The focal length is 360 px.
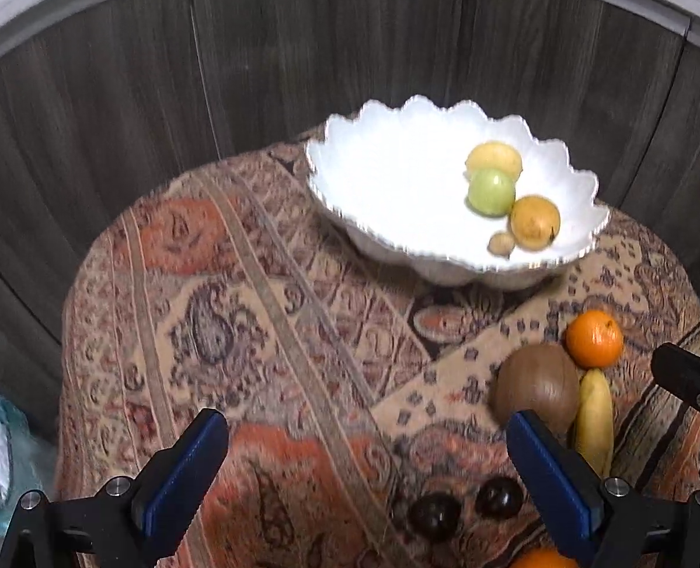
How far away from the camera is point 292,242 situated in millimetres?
322

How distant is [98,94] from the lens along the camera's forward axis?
1.035ft

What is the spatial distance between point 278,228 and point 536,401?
262mm

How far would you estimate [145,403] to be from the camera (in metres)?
0.214

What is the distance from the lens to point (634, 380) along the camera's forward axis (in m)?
0.218

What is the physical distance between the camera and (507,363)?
20.4 cm

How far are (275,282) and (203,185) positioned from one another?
19.2 centimetres

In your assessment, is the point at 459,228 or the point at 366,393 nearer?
the point at 366,393

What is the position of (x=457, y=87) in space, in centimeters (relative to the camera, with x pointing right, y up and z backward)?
(19.8, 37.8, -58.9)

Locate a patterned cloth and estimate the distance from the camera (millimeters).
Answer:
(232, 325), 261 millimeters

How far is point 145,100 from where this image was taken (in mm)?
360

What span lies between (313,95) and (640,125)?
47.2 centimetres

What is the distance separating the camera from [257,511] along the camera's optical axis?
17.2 centimetres

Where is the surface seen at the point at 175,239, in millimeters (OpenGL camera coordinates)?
(-175, 47, -329)

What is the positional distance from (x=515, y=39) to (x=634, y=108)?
0.712ft

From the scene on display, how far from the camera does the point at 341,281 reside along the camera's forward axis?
291mm

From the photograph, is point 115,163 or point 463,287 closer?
point 463,287

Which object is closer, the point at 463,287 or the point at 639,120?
the point at 463,287
